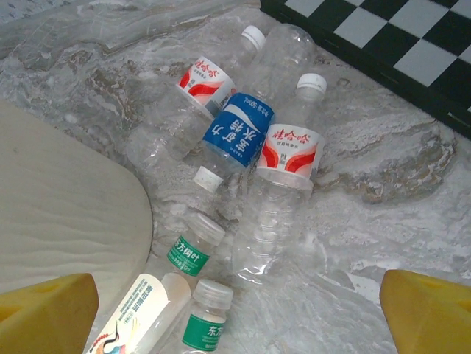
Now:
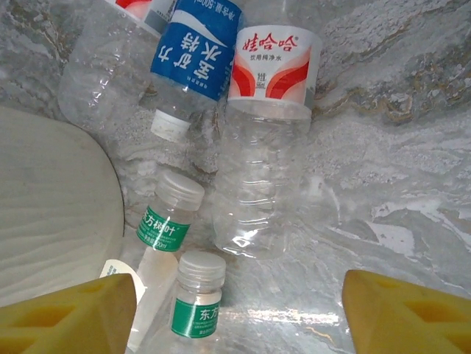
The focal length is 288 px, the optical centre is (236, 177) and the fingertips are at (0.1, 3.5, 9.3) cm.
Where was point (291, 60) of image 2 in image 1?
[304, 149]
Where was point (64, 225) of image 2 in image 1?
[114, 240]
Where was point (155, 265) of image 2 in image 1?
[178, 284]
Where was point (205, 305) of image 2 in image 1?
[214, 322]
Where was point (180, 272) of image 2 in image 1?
[197, 293]
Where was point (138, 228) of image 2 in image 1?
[169, 253]
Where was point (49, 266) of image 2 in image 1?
[96, 270]
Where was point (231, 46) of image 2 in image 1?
[263, 132]
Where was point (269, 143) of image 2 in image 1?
[283, 201]
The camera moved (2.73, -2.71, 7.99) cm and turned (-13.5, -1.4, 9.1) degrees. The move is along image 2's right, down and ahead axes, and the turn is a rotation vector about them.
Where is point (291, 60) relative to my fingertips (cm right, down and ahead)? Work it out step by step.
In image 1: (304, 149)
Lens distortion: small
With the camera's turn undone = (304, 149) rotated by (13.5, 1.4, -9.1) degrees = (304, 65)
Shift in x = 304 - 291 = 13 px
Pixels from centre = 304 - 236 = 68 px
Depth = (focal length * move right - pixels from centre * move ahead) / shift = (288 * 2.73 - 68 * 7.99) / 13 = (786.24 - 543.32) / 13 = 242.92 / 13 = 18.7 cm
Right of the camera = (x - centre x) * depth / focal length = (291 - 236) * 18.7 / 288 = 3.6 cm
Down from the camera = (y - centre y) * depth / focal length = (60 - 177) * 18.7 / 288 = -7.6 cm
From the fingertips = (right, down, depth) - fingertips = (3.6, -7.6, 18.7) - (0.1, 3.5, 9.3) = (3.5, -11.1, 9.4) cm
Between the fingers? no
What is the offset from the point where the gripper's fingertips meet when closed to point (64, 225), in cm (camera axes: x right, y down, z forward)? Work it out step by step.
In image 1: (114, 240)
Lens distortion: small
With the camera's turn undone = (114, 240) rotated by (13.5, 1.4, -9.1) degrees = (131, 188)
Shift in x = 131 - 64 = 67 px
Pixels from centre = 131 - 236 = -105 px
Depth = (focal length * move right - pixels from centre * move ahead) / shift = (288 * 2.73 - (-105) * 7.99) / 67 = (786.24 - (-838.95)) / 67 = 1625.19 / 67 = 24.3 cm
Right of the camera ≈ -14.7 cm
Down from the camera ≈ 4.1 cm
From the fingertips = (right, down, depth) - fingertips = (-14.7, 4.1, 24.3) - (0.1, 3.5, 9.3) = (-14.8, 0.6, 15.0) cm
Between the fingers? no
